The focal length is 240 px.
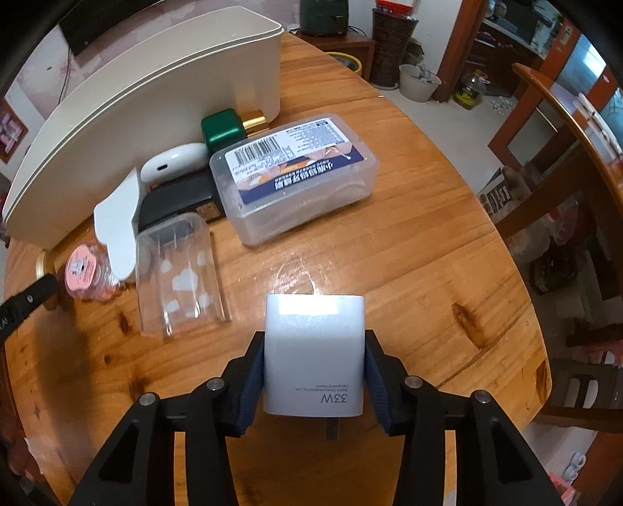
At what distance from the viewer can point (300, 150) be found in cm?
12.0

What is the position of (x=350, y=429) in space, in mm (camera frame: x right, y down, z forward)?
(20, 85, 112)

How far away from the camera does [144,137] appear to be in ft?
0.38

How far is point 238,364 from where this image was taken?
0.09m

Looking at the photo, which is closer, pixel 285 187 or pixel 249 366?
pixel 249 366

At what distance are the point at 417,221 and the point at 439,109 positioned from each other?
5.068 feet

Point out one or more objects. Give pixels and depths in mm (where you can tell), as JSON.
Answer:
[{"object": "green box", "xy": [222, 127], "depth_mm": 123}, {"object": "white earbud case", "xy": [173, 166], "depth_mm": 121}, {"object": "clear cover", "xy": [179, 273]}, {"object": "black block", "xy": [175, 201], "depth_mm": 124}, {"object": "clear labelled box", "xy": [296, 175]}]

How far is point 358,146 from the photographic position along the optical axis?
121mm

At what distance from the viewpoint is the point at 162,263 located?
128 mm

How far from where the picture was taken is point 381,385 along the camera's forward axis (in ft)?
0.26

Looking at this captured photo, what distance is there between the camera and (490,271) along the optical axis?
5.37 inches

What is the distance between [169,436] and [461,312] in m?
0.16

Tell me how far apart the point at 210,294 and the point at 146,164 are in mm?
102

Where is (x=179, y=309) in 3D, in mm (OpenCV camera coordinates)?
(-81, 21, 127)

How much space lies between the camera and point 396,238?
0.14m

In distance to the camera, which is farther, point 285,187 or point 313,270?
point 313,270

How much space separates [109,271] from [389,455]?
0.22 metres

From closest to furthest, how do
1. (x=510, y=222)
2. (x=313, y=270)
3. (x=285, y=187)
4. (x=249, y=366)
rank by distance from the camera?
(x=249, y=366) < (x=285, y=187) < (x=313, y=270) < (x=510, y=222)
